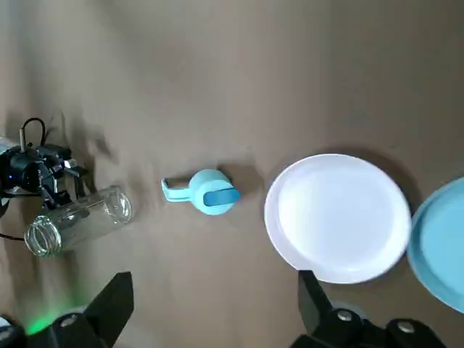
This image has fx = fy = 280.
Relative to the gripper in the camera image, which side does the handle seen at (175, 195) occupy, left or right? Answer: left
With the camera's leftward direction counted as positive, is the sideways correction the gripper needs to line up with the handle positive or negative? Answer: positive
